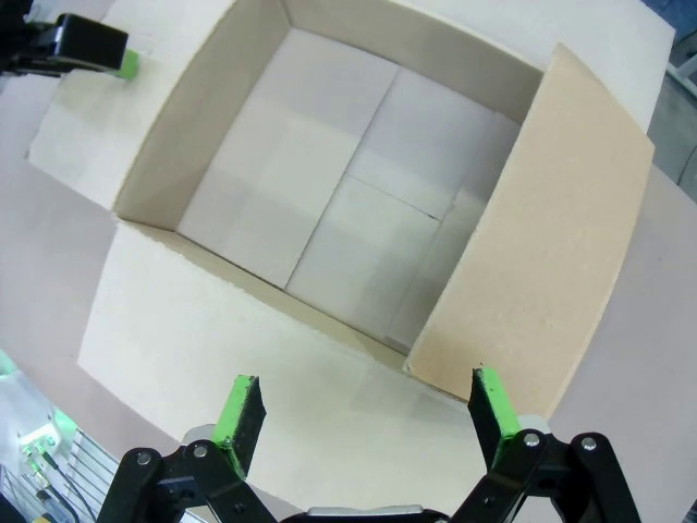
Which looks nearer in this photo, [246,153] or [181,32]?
[181,32]

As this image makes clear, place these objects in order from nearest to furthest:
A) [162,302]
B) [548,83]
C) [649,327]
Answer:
[548,83]
[162,302]
[649,327]

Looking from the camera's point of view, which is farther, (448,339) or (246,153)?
(246,153)

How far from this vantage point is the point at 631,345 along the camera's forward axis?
0.333 metres

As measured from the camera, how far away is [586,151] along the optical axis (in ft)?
0.716

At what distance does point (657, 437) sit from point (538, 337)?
30.4 cm

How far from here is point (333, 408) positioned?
0.250 m

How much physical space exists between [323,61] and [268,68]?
0.057 metres

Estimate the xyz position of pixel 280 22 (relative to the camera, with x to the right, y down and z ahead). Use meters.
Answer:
(-0.067, -0.242, 0.330)

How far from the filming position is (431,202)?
347mm

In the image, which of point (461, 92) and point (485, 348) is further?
point (461, 92)

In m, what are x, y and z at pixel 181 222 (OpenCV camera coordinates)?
(-0.165, -0.046, 0.361)

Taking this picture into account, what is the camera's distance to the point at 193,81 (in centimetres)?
26.8

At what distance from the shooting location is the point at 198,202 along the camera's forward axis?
1.181ft

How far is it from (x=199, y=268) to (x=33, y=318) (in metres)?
0.318

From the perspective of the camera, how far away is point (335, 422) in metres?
0.250

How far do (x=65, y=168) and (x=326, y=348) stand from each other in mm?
253

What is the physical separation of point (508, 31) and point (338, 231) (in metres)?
0.222

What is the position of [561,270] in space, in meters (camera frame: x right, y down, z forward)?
(0.133, 0.001, 0.222)

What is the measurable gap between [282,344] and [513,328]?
146 mm

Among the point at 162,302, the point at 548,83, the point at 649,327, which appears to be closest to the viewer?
the point at 548,83

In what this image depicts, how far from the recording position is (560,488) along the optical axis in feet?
0.307

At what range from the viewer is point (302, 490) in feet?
0.832
